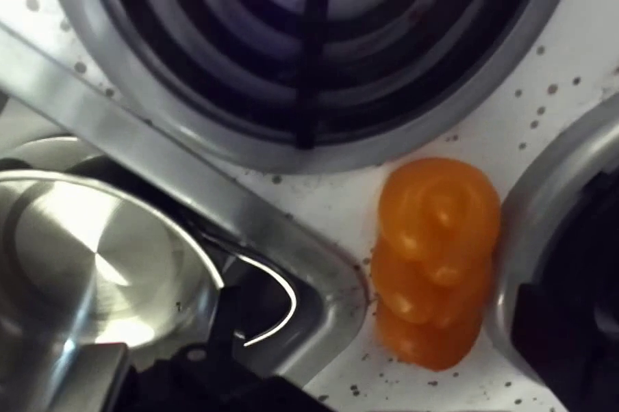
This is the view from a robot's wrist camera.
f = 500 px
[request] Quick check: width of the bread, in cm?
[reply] about 3.7cm
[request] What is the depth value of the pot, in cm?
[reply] about 23.8cm
